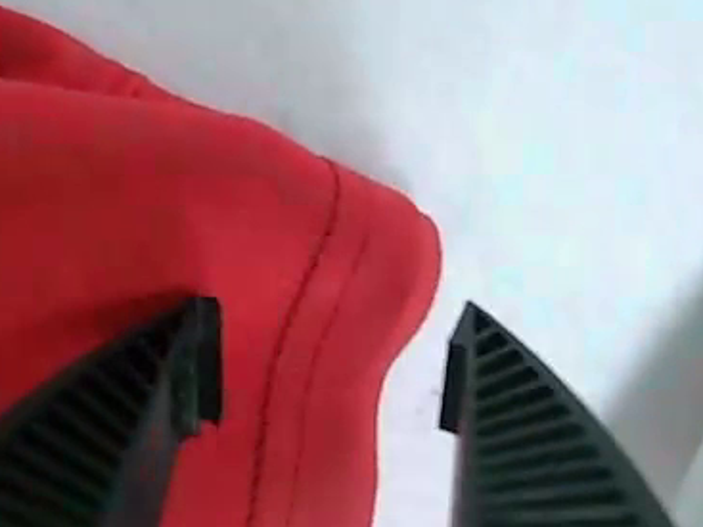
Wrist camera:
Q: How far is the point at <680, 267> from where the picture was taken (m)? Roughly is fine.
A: 0.16 metres
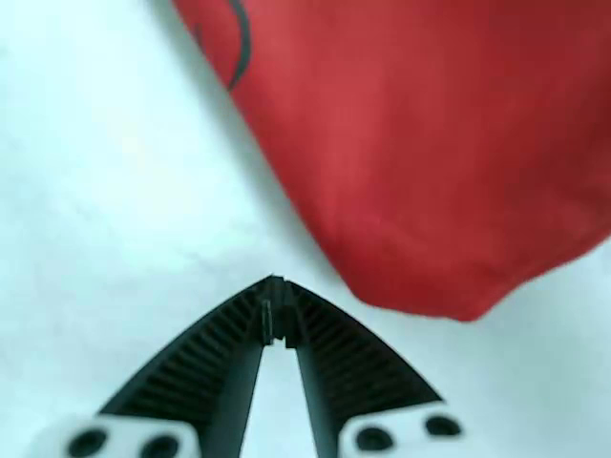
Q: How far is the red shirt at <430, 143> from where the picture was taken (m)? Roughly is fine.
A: 0.13 metres
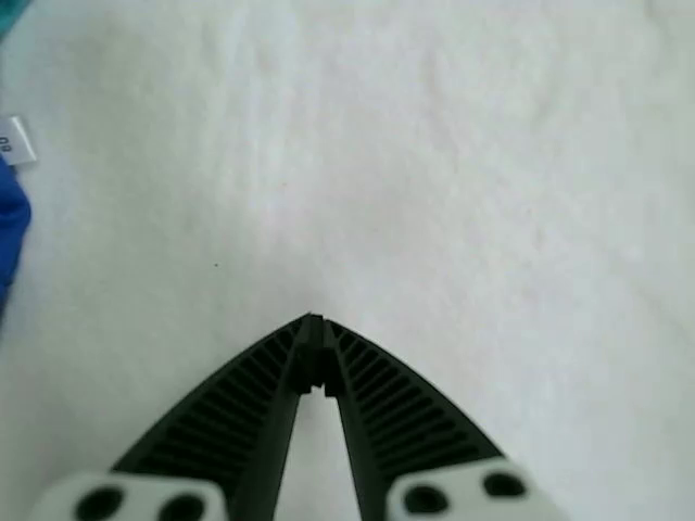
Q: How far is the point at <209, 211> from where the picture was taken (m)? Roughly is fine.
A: 0.14 metres
